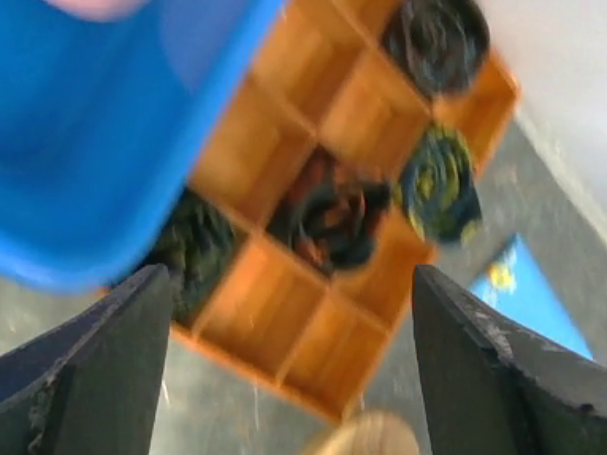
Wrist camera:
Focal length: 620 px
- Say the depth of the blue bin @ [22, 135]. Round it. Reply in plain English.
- I'd say 15 inches.
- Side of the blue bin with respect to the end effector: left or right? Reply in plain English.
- The blue bin? left.
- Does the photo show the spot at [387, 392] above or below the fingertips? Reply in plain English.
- The spot at [387, 392] appears below the fingertips in the photo.
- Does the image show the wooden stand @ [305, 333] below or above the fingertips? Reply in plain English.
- In the image, the wooden stand @ [305, 333] is below the fingertips.
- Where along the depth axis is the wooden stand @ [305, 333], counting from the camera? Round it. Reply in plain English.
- Roughly 19 inches from the viewpoint.
